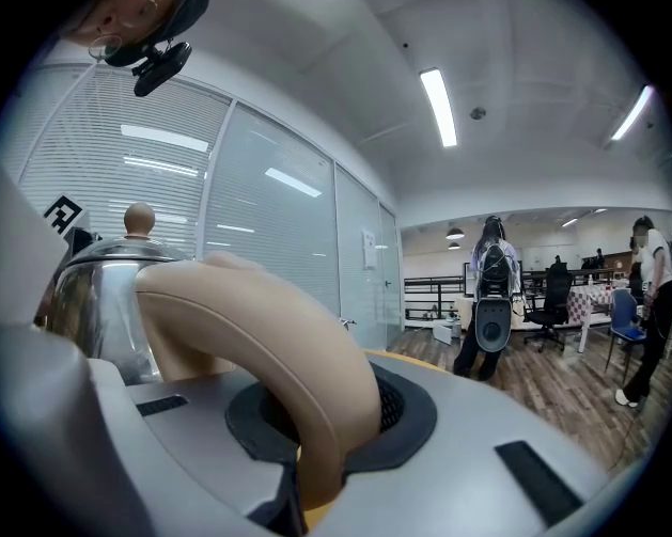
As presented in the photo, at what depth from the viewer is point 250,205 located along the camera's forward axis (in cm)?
86.0

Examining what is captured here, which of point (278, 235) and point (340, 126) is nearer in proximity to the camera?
point (278, 235)

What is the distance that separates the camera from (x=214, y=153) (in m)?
0.658

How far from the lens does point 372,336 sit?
1.978 m

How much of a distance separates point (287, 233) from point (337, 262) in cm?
56.4

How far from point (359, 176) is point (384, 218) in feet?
2.914

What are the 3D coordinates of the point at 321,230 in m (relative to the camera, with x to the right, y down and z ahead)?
(-0.126, -0.324, 1.336)

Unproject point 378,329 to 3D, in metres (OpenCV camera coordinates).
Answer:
(0.602, 0.858, 2.151)

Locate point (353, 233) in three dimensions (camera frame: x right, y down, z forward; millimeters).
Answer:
(188, -388, 1745)

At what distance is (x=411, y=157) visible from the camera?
2.799 m

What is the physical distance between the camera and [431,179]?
9.315 ft

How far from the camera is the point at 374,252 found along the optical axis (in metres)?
2.154

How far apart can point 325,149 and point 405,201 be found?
94.65 inches

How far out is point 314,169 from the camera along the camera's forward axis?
1319 mm

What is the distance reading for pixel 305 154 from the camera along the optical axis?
1.230 metres

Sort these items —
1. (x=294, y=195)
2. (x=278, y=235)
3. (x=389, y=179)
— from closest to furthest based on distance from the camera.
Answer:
(x=278, y=235) < (x=294, y=195) < (x=389, y=179)

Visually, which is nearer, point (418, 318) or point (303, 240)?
point (303, 240)

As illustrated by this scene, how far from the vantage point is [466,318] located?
1797 mm

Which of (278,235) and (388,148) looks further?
(388,148)

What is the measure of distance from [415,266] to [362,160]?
3.198 metres

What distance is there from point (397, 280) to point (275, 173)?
2.685 metres

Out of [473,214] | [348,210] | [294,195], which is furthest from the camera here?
[473,214]

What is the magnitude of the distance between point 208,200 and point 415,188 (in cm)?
360.3
